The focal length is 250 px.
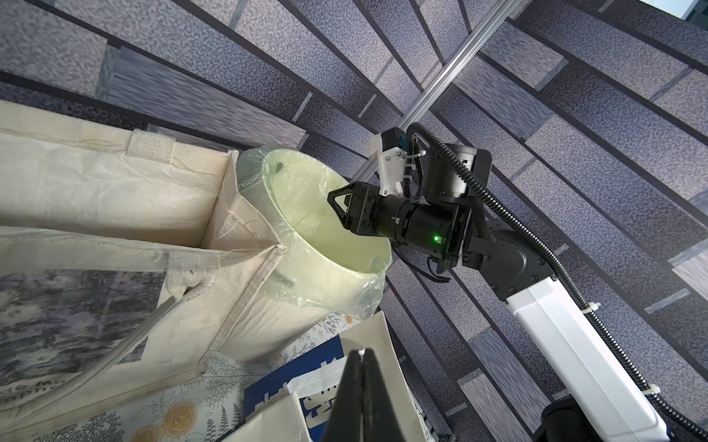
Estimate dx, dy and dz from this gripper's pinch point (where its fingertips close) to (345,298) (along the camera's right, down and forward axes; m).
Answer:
(-0.017, 0.053, 0.251)

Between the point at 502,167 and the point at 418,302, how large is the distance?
16.69 inches

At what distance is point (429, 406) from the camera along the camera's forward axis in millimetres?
727

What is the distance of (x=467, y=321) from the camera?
0.677m

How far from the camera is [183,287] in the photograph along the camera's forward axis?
21.1 cm

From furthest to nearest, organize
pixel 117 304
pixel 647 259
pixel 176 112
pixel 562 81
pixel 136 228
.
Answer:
pixel 562 81
pixel 647 259
pixel 176 112
pixel 136 228
pixel 117 304

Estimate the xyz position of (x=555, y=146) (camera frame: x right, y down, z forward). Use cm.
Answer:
(46.6, -16.2, 58.6)

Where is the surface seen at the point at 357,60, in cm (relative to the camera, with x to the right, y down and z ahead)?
(-0.1, -32.9, 54.7)

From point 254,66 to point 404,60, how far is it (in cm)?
37.1

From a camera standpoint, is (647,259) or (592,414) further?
(647,259)

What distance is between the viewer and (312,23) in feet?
1.450

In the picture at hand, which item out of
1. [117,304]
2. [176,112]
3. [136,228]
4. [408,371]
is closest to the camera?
[117,304]

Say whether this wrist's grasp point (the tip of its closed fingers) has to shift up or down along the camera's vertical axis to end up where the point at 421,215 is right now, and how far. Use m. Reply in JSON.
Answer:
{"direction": "up", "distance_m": 0.055}

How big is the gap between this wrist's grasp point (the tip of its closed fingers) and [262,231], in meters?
0.209

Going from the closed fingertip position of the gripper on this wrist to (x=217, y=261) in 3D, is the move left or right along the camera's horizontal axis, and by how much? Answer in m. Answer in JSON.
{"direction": "left", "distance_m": 0.131}

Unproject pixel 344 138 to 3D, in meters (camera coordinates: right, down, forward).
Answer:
(-0.037, -0.216, 0.707)

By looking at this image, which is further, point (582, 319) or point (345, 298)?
point (345, 298)

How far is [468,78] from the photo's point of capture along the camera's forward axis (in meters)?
0.703

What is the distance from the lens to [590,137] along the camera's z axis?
551mm

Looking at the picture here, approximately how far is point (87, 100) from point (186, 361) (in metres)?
0.371

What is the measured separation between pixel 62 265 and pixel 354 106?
0.594 m

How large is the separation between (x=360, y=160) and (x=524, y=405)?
29.93 inches

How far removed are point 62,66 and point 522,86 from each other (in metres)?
0.857

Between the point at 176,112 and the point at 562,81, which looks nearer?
the point at 176,112

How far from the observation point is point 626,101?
20.55 inches

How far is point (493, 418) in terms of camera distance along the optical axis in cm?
63.7

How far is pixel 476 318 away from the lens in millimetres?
664
